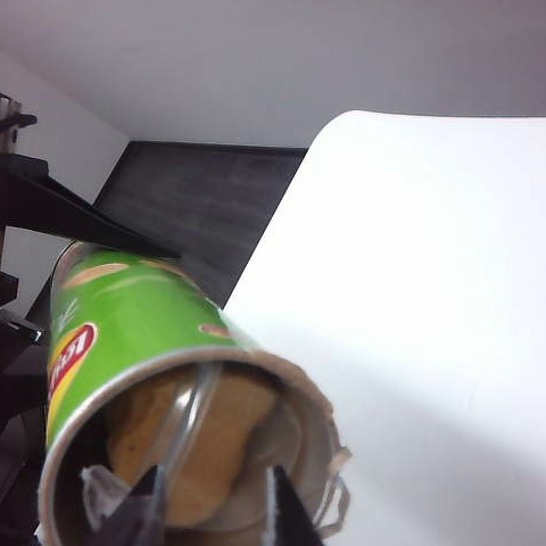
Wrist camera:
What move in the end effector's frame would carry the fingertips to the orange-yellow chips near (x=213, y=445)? Left 0.4 centimeters, down 2.1 centimeters and forward 2.4 centimeters.
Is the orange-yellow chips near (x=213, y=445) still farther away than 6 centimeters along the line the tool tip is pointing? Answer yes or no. No.
